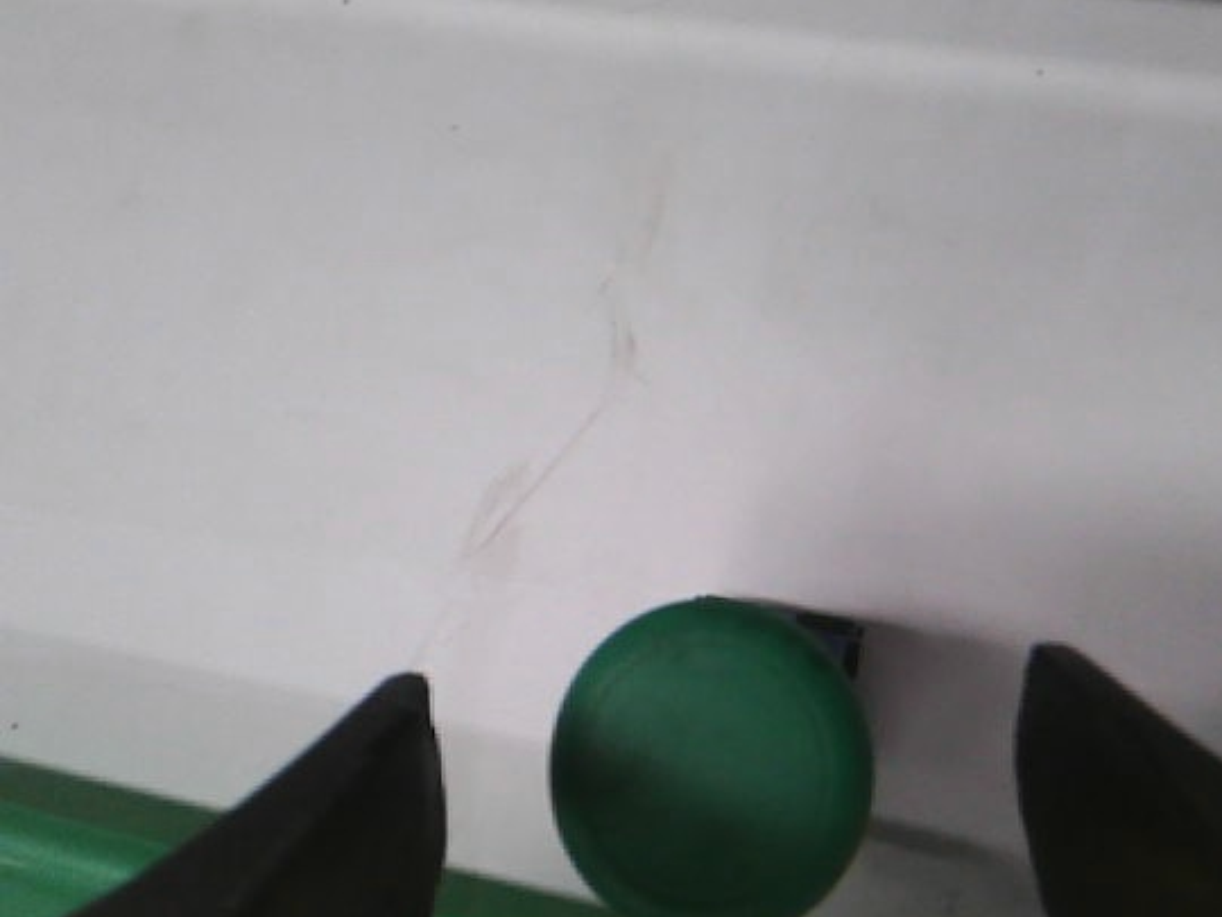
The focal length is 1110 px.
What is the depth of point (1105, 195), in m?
0.214
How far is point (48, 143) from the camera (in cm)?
25.0
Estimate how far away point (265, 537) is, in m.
0.226
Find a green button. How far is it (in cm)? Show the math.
Pixel: (711, 736)
Endpoints: (552, 753), (869, 782)
Span in pixels = √((869 − 552)² + (782 − 753)²) = 318 px
Real span ≈ 3.8 cm
Distance from the camera = focal length × real span / span in pixels = 1110 × 3.8 / 318 = 13.3 cm
